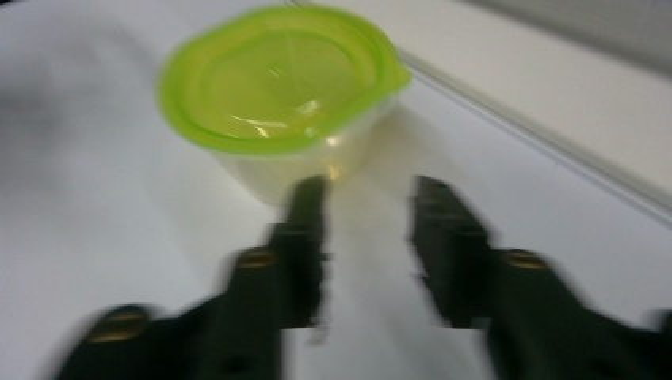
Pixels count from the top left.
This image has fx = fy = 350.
Of the spot at (x=420, y=322) and the spot at (x=251, y=279), which one is farther from the camera? -> the spot at (x=420, y=322)
Estimate depth: the tub at (x=278, y=78). -> ~0.159 metres
What's the camera depth reading for the spot at (x=541, y=97)? -> ~0.193 metres
